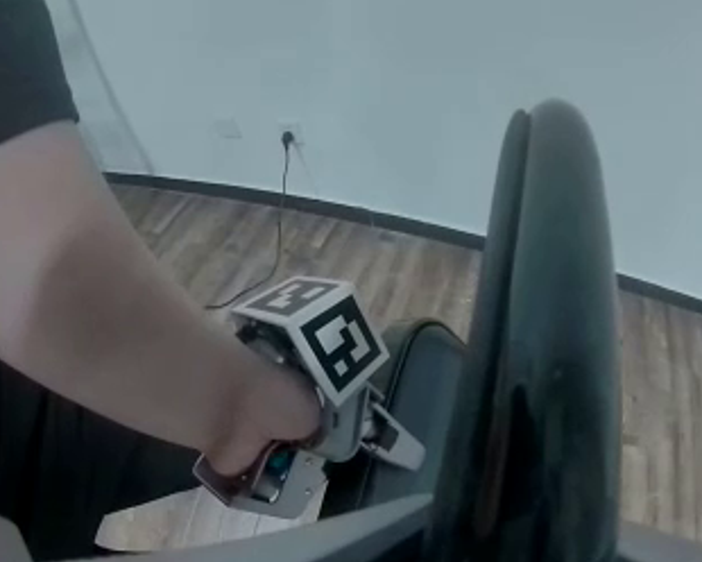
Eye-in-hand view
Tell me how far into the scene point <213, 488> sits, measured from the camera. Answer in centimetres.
21.3cm
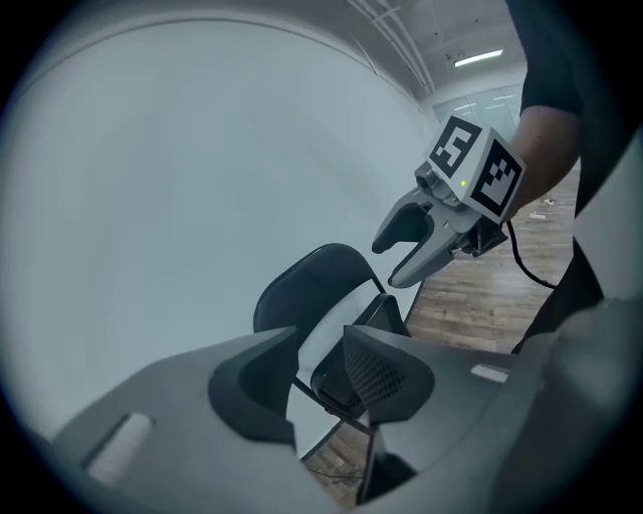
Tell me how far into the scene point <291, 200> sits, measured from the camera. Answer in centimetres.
43.7cm
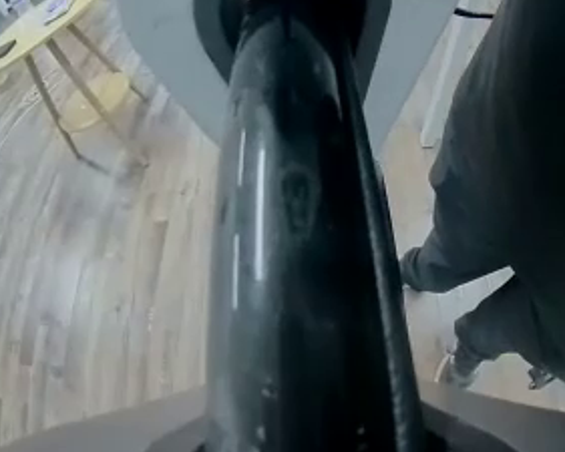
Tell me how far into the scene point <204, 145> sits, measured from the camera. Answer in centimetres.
138.9cm
